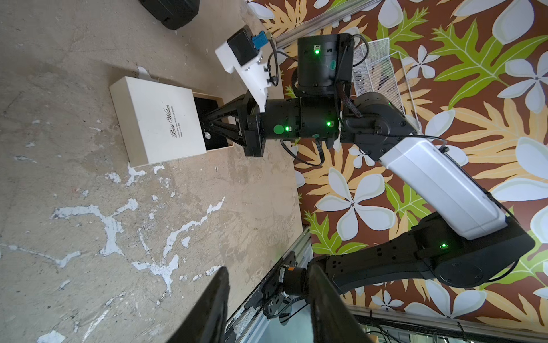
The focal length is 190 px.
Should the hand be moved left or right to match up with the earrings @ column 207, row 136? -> Pretty sure it's left.
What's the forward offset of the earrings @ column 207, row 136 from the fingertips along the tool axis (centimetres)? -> The earrings @ column 207, row 136 is 25 cm ahead.
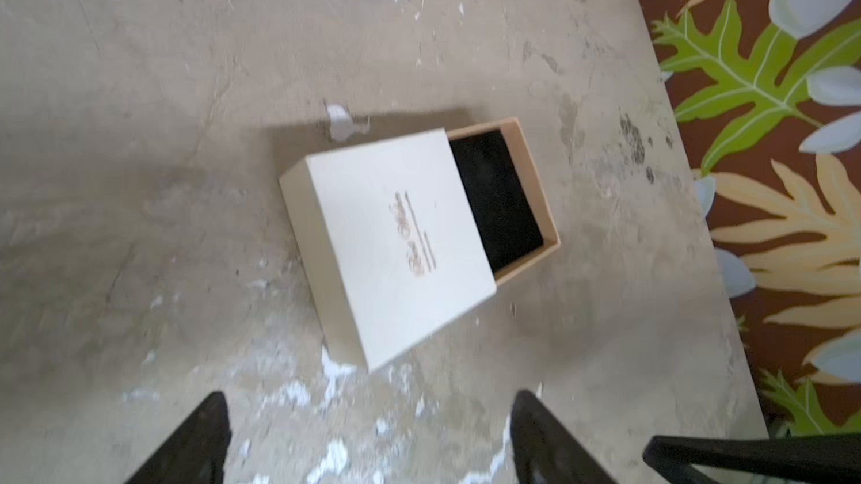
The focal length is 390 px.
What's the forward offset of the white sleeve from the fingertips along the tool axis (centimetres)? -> The white sleeve is 9 cm ahead.
